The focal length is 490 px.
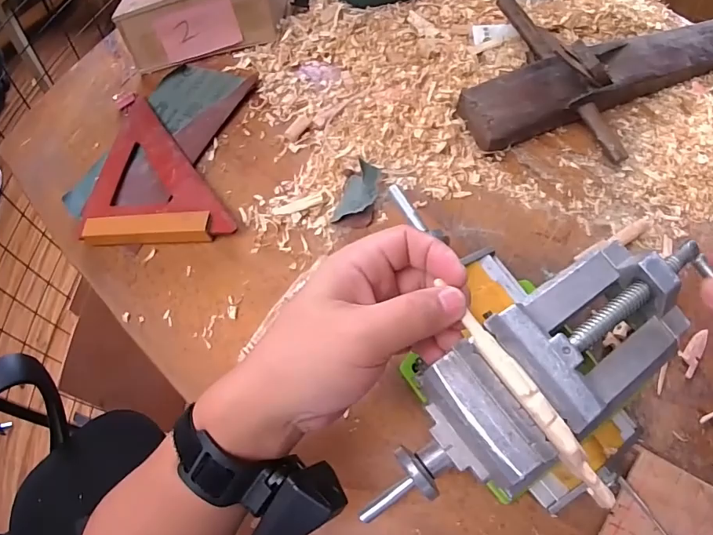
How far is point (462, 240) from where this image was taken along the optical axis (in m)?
0.401

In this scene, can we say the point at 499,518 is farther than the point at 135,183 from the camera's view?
No

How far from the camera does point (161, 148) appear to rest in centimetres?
48.7

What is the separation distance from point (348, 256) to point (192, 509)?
0.180 m

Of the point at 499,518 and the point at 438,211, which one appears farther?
the point at 438,211

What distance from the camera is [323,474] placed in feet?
0.823

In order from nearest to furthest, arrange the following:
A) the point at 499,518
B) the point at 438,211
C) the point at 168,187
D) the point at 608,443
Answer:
1. the point at 608,443
2. the point at 499,518
3. the point at 438,211
4. the point at 168,187

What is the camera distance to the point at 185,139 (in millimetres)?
493

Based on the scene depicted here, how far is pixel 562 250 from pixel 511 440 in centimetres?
22.4

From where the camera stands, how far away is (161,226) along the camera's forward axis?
0.444 metres

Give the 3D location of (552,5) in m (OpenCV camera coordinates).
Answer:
(0.211, -0.319, 0.483)

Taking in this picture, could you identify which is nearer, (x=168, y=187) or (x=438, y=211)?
(x=438, y=211)

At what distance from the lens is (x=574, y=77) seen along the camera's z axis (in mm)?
410

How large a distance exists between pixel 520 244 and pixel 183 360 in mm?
307

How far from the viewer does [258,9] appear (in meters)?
0.499

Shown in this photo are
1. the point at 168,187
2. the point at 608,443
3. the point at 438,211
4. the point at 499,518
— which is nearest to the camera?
the point at 608,443

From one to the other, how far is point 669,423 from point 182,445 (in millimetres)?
348

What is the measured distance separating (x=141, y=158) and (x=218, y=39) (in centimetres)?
17.2

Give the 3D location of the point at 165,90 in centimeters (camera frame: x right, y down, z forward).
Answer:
(-25.1, -21.1, 54.0)

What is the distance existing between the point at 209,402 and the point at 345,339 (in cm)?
8.7

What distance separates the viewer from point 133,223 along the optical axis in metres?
0.455

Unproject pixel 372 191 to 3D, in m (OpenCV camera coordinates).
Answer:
(0.013, -0.064, 0.416)

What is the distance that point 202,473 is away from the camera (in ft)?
0.759
